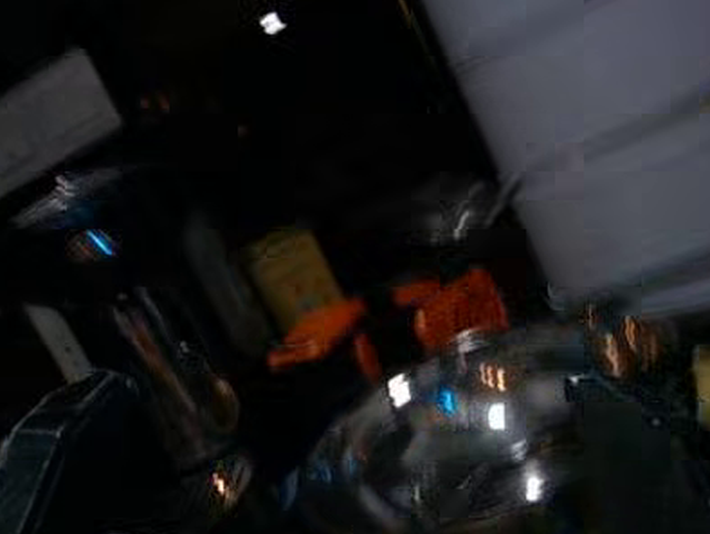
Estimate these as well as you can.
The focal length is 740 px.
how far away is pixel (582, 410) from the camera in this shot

4.2 inches

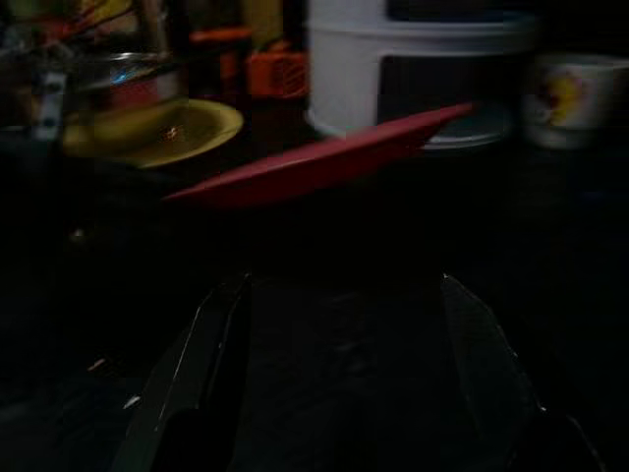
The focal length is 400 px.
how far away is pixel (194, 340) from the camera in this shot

3.1 inches

